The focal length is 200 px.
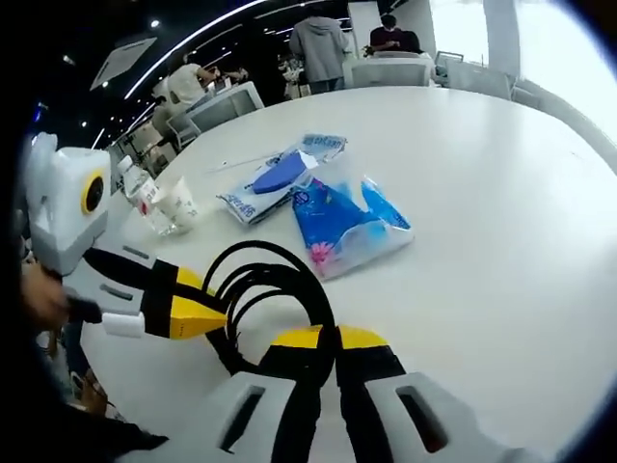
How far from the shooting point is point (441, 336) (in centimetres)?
14.1

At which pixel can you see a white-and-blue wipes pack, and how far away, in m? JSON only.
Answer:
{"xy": [275, 178], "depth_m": 0.310}

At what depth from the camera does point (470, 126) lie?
363 millimetres

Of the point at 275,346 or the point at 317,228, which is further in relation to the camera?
the point at 317,228

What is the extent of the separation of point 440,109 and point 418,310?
23.31 inches

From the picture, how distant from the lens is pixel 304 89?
219.8cm

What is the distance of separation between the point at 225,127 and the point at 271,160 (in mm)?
667

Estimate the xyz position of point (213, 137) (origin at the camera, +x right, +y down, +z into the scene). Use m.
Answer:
(-0.492, -0.435, 0.731)

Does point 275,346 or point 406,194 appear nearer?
point 275,346

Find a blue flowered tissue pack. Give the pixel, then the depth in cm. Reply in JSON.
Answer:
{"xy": [347, 227], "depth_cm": 19.1}

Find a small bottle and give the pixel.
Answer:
(140, 188)

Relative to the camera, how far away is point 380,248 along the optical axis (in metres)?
0.190

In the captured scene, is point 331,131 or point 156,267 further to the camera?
point 331,131

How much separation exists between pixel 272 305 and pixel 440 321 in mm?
162

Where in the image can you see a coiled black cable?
[281, 276]

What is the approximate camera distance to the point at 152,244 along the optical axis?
12.70 inches

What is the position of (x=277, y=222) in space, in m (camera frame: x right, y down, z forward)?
(-0.064, -0.018, 0.271)

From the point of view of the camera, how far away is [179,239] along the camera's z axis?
30.4 centimetres

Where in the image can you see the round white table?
(501, 193)

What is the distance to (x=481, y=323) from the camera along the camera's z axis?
5.31 inches

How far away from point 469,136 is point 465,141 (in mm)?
39

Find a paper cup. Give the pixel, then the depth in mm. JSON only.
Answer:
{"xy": [178, 207], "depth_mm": 272}

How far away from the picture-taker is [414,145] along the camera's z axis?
0.332m
